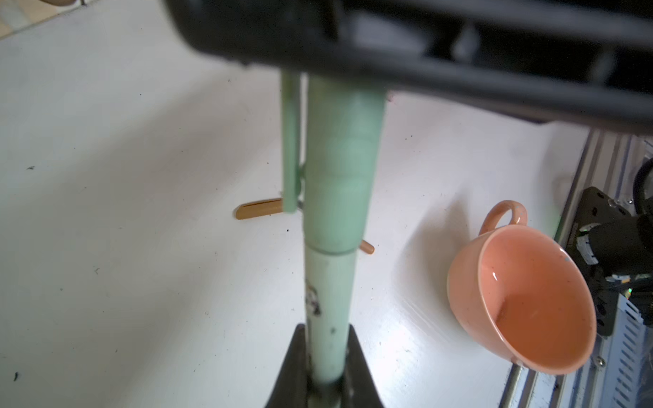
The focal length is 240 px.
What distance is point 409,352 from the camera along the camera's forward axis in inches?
9.89

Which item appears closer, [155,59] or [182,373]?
[182,373]

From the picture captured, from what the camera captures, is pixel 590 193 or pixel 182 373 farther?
pixel 590 193

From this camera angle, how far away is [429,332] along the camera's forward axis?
0.857ft

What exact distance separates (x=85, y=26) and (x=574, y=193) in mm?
749

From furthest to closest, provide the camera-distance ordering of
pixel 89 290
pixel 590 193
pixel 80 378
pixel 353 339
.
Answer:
pixel 590 193, pixel 89 290, pixel 80 378, pixel 353 339

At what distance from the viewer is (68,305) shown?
0.710 feet

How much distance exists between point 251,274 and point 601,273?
437mm

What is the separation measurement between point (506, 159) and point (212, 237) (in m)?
0.429

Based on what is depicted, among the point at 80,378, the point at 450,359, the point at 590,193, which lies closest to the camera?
the point at 80,378

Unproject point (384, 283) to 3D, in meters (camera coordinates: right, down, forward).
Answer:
(0.066, 0.084, 0.271)

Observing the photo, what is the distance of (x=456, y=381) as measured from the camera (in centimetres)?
25.0

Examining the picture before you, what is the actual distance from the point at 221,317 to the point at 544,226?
1.416 ft

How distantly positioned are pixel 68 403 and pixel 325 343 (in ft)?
0.904

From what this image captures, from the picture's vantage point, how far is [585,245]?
313mm

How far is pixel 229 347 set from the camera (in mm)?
226

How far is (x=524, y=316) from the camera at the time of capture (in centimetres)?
25.8

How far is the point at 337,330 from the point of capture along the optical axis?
2.47 inches

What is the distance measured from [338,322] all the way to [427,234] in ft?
0.884

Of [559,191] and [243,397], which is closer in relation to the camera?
[243,397]

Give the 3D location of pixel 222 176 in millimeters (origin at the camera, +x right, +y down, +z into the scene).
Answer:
(-124, -31, 282)

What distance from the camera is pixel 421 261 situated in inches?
11.29

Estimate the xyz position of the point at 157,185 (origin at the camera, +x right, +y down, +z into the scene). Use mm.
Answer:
(-190, -20, 266)
